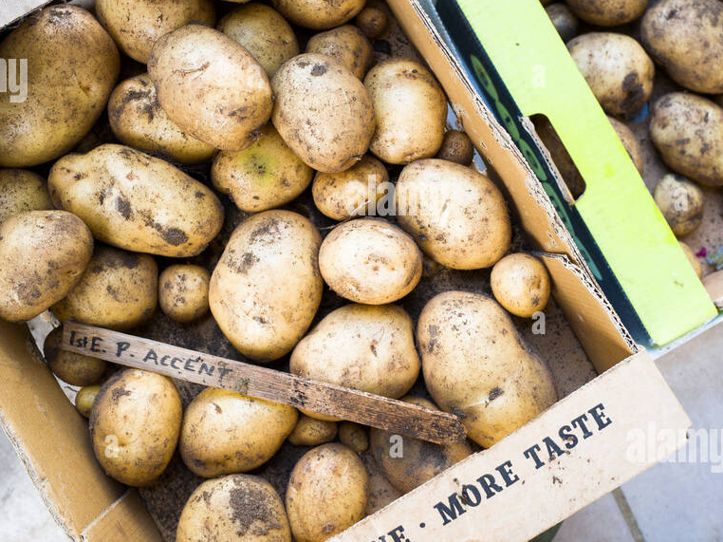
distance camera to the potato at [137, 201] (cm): 57
